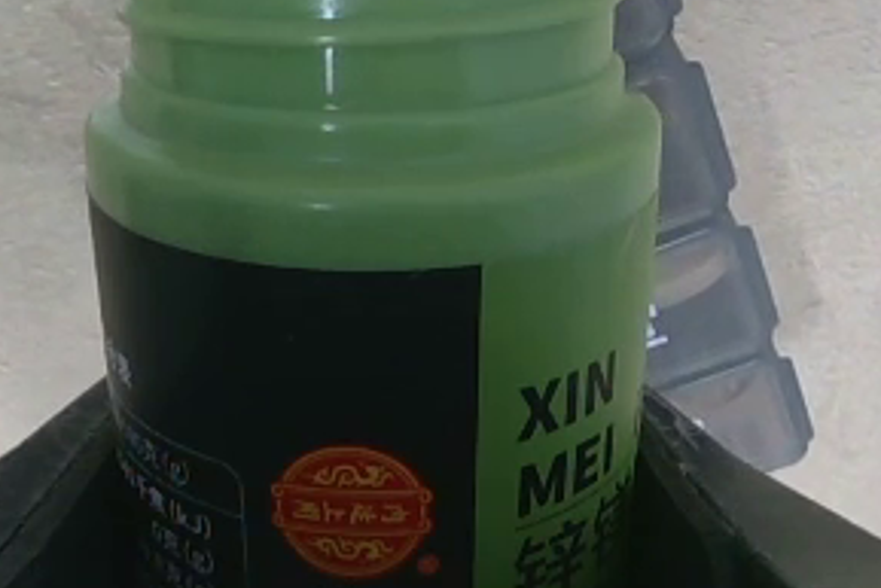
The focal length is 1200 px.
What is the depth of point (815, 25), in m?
0.164
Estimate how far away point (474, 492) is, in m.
0.093
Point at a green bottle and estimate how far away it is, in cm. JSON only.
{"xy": [373, 156], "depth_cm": 8.4}
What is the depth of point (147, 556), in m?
0.104
